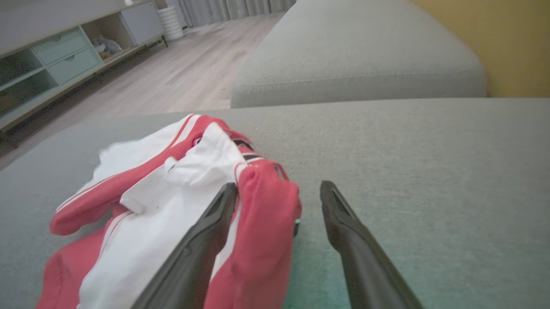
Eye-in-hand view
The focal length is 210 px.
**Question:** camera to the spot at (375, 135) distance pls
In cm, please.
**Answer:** Roughly 21.5 cm.

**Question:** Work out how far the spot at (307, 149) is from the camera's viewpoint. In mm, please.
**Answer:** Around 214 mm.

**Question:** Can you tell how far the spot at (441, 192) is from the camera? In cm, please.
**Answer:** That's 15.5 cm.

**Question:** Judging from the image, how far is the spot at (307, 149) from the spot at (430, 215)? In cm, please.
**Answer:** Somewhere around 11.5 cm.

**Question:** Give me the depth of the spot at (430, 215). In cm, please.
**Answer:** 14.4 cm, roughly.

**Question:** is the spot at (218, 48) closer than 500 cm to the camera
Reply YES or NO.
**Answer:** YES

